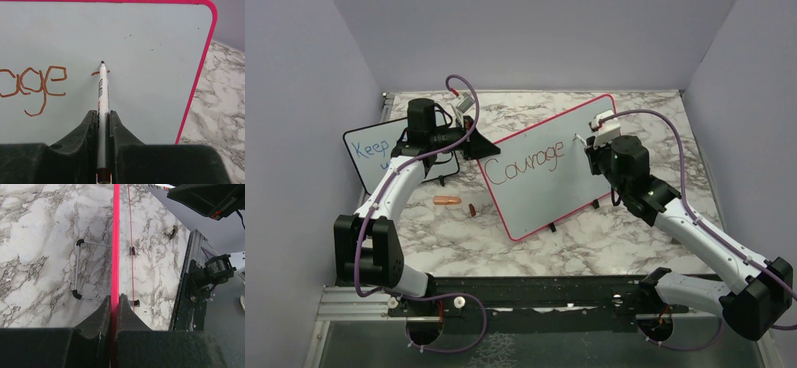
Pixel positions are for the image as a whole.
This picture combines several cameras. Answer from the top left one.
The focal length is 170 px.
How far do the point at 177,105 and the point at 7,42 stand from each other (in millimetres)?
236

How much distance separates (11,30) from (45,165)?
17.7 cm

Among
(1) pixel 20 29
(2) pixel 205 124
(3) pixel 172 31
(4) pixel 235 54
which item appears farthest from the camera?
(4) pixel 235 54

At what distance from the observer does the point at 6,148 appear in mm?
31

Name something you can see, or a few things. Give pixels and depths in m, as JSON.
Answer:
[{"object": "white marker", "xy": [102, 90], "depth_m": 0.161}]

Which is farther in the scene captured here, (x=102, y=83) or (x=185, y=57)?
(x=185, y=57)

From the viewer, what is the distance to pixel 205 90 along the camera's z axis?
0.478 m

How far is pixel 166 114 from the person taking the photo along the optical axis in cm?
26.3

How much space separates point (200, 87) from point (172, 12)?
34.3cm

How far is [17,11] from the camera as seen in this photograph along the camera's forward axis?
152mm

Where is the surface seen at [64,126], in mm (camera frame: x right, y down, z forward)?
(-84, 50, 235)

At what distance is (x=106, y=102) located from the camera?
0.150m

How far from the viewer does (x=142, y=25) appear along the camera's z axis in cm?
18.6

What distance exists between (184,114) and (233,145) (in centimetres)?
26.1

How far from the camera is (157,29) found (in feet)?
0.629

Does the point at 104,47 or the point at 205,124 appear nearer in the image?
the point at 104,47

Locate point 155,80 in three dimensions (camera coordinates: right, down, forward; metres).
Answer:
(0.044, -0.016, 0.226)

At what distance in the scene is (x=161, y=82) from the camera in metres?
0.230
